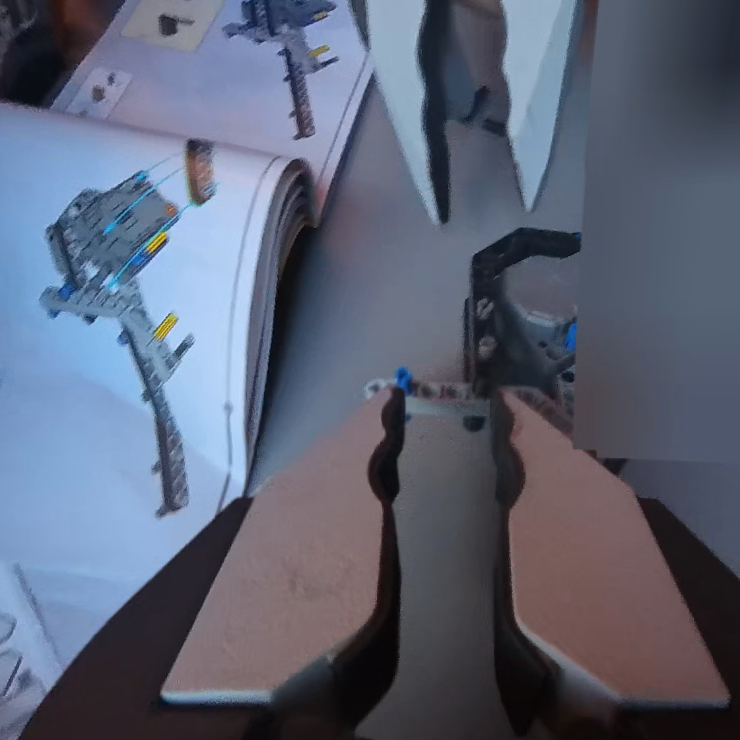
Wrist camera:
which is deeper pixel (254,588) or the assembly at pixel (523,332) the assembly at pixel (523,332)
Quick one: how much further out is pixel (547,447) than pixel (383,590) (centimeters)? 2.8 centimetres
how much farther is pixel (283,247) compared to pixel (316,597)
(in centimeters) 12.7 centimetres
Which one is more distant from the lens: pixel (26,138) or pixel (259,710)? pixel (26,138)
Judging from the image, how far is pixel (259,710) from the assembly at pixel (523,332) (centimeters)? 13.1 centimetres
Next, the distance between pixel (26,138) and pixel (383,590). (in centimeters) 20.9 centimetres
